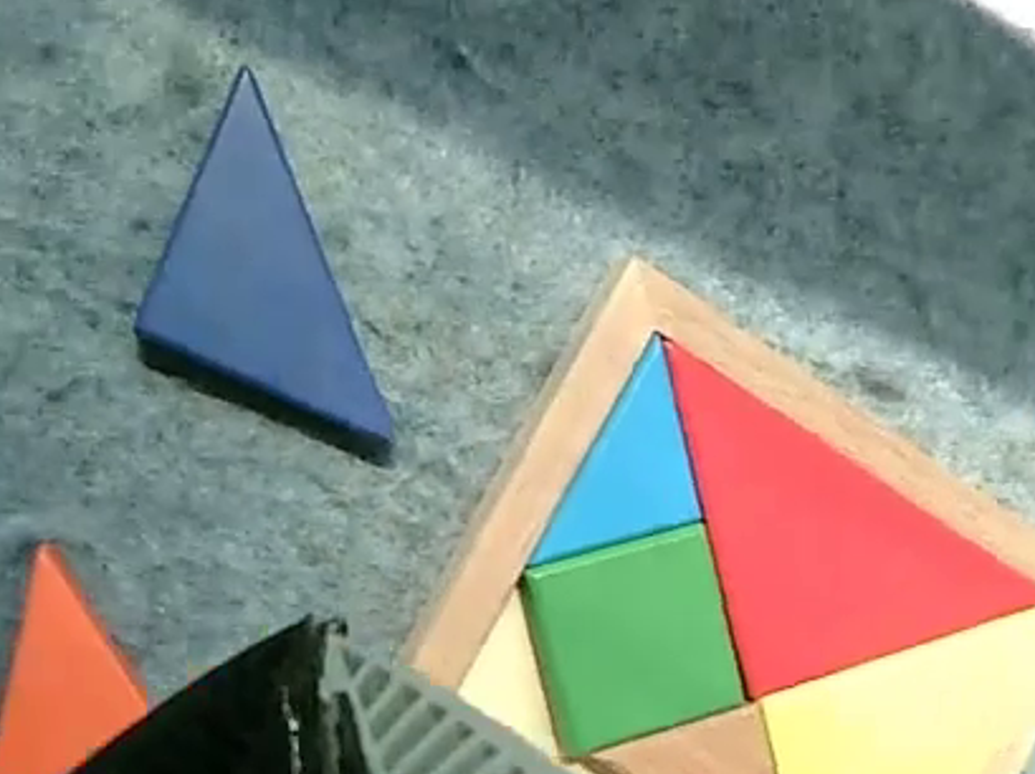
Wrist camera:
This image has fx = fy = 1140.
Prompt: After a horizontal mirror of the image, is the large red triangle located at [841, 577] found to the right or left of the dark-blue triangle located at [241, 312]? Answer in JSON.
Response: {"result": "left"}

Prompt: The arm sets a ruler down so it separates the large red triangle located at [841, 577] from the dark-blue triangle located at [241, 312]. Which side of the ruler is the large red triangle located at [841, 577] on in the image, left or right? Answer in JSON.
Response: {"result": "right"}

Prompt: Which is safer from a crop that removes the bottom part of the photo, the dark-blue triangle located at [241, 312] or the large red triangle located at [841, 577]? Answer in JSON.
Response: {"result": "the dark-blue triangle"}

